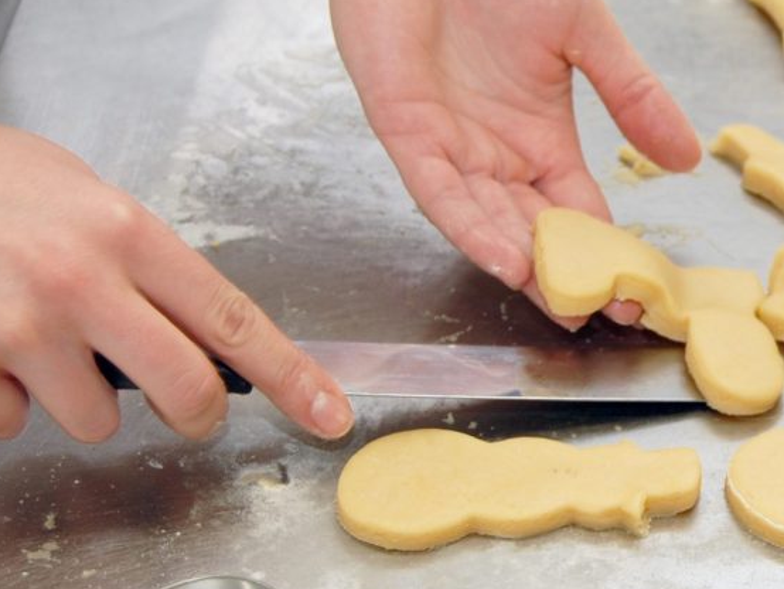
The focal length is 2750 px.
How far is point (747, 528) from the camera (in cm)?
75.0
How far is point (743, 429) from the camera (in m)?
0.784
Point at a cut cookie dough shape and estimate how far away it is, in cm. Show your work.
Position in the image: (504, 487)
Edges: (338, 492), (699, 480)
Size in the image = √((699 − 338)² + (492 − 480)²) = 361 px
Real size ≈ 9.8 cm
Depth = focal length × real size ÷ size in the image = 2750 × 9.8 ÷ 361 = 74.7 cm
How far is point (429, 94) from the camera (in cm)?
83.2
